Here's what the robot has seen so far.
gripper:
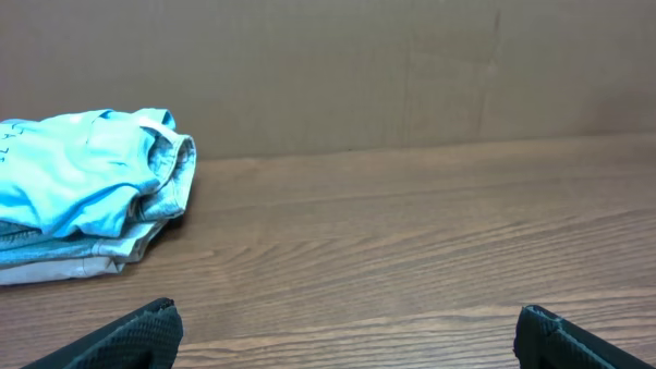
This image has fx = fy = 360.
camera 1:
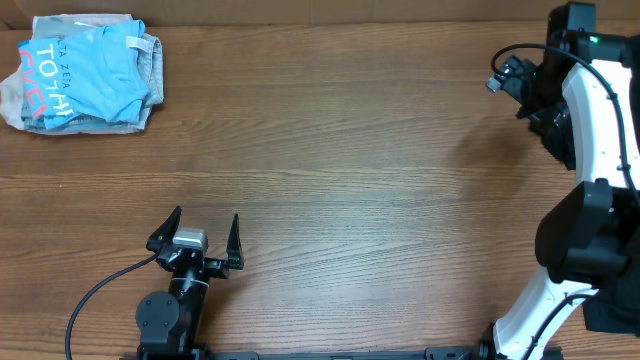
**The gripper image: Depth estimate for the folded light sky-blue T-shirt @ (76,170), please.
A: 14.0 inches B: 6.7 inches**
A: 14.0 inches

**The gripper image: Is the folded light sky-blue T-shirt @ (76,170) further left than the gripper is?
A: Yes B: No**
A: Yes

